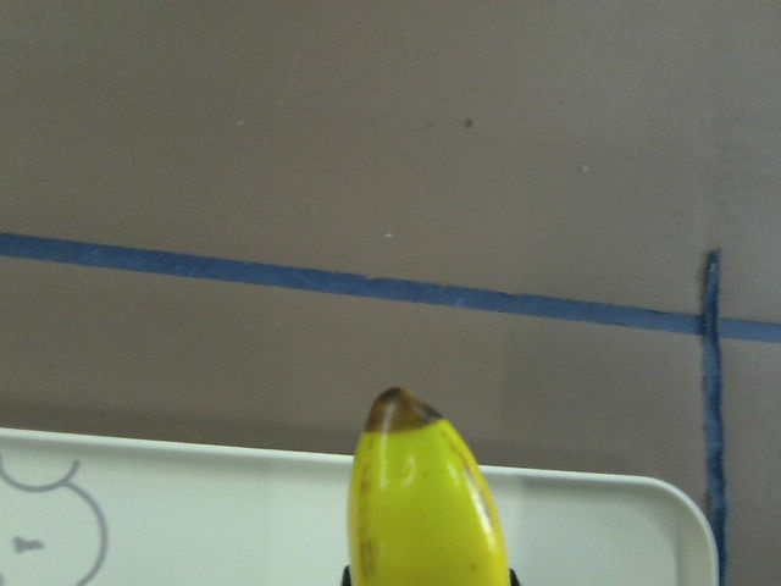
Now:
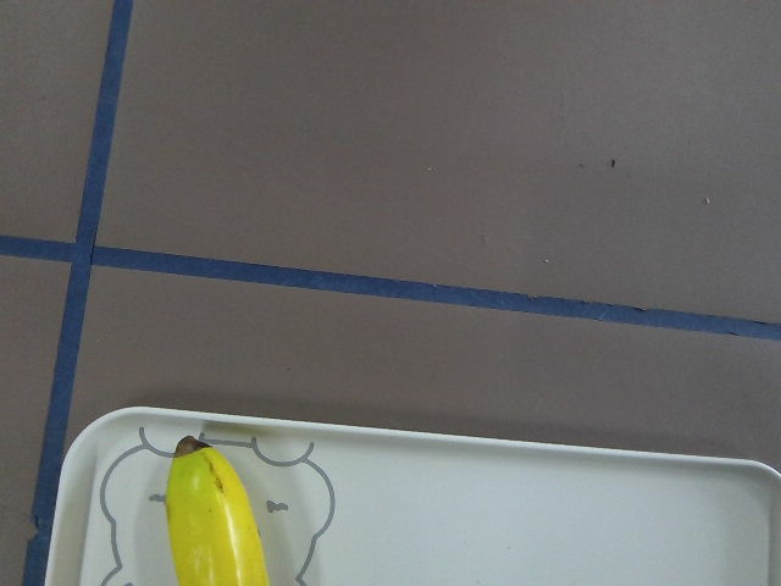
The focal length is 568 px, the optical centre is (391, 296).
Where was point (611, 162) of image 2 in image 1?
[467, 122]
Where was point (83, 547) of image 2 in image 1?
out of view
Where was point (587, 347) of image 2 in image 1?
[440, 339]
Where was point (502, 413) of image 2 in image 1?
[330, 421]
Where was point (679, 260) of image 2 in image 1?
[552, 235]
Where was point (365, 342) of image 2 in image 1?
[155, 334]
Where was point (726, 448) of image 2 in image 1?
[616, 463]
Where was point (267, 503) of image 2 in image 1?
[15, 540]
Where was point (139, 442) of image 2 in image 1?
out of view
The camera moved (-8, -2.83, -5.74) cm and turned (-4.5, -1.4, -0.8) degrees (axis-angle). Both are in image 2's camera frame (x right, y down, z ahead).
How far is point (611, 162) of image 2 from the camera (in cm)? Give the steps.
Match in image 1: (467, 122)
Lens distortion: small
Without the rotation = (467, 122) rotated by (4.5, 1.4, 0.8) degrees = (486, 72)
Parallax in x = 486 - 611 = -125 px
Pixels from centre = 486 - 391 = 95 px
Depth = (focal length * move right - pixels from centre * move ahead) / parallax = (568 * (-8) - 95 * (-5.74)) / (-125) = (-4544 - (-545.3)) / (-125) = -3998.7 / (-125) = 32.0 cm
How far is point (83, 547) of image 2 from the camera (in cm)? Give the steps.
Match in image 1: out of view, so can't triangulate
Depth by eye ~ 27.2 cm
